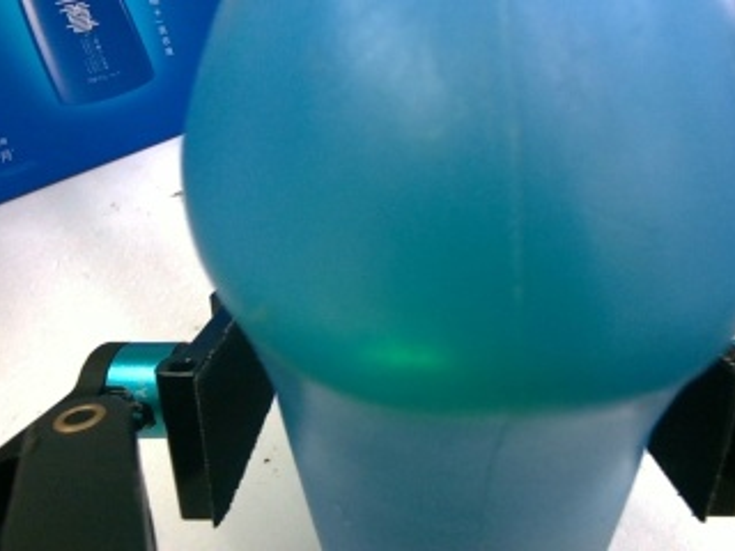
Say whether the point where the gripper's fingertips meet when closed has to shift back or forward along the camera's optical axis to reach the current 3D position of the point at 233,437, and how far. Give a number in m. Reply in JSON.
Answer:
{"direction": "back", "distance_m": 0.029}

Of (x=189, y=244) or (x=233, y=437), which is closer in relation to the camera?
(x=233, y=437)

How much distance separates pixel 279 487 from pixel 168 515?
0.125ft

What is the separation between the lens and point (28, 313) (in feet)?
0.82

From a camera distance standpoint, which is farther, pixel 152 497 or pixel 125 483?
pixel 152 497

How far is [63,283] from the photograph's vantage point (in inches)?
10.47

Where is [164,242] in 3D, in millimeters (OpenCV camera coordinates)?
(-116, -19, 290)

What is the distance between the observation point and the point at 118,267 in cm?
27.5

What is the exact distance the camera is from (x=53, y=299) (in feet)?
0.84

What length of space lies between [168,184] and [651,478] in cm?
31.5

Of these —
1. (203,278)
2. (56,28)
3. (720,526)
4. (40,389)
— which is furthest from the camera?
(56,28)

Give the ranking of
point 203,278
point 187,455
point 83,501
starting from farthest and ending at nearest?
point 203,278 > point 187,455 > point 83,501

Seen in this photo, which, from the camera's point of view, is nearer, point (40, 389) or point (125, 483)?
point (125, 483)

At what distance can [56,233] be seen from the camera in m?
0.30

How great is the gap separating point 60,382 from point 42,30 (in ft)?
0.80

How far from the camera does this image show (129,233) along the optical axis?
0.30 metres

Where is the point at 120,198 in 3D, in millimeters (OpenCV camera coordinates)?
(-158, -50, 325)

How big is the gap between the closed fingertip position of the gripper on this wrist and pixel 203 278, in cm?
18.3

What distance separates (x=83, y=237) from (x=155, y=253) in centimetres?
4.9

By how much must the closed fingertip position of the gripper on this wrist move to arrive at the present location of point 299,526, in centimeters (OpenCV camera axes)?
(-3.6, 7.9, 5.9)

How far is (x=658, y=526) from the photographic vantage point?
0.546ft

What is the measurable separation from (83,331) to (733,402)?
253 mm

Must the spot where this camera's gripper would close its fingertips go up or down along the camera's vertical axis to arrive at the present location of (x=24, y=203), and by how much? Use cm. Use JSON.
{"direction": "up", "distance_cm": 5.3}

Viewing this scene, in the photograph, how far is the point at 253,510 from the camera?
0.17 metres

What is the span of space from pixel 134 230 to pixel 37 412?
0.408ft

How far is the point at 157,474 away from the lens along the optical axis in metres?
0.19

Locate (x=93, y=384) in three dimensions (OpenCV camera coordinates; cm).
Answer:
(-4.1, 1.6, 7.5)
